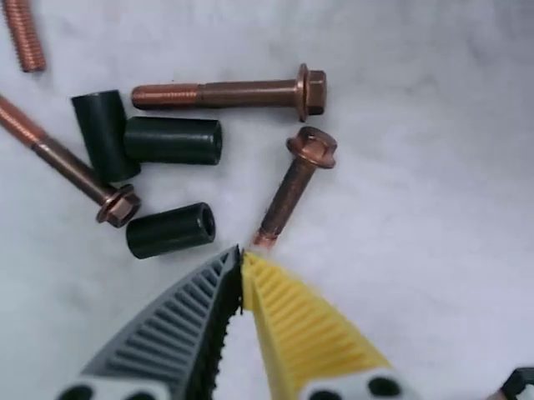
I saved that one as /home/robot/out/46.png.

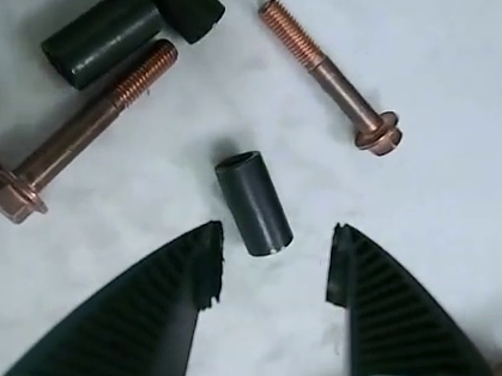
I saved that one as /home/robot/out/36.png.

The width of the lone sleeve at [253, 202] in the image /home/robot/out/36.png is 1.7 cm.
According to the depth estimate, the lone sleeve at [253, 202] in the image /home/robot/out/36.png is 18.4 cm from the camera.
